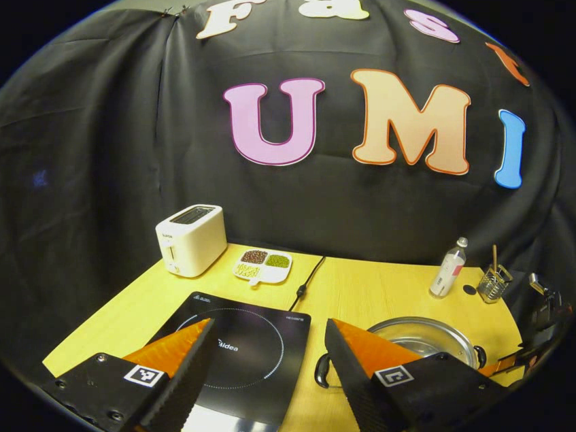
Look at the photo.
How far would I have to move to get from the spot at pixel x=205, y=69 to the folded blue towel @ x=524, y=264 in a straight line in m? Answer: I don't see the folded blue towel anywhere in the frame.
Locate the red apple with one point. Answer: I don't see any red apple in this image.
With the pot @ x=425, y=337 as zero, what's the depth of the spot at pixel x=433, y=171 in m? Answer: Estimated 0.195m.
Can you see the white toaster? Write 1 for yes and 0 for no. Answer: 1
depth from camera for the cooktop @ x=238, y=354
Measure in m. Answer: Roughly 0.277m from the viewpoint.
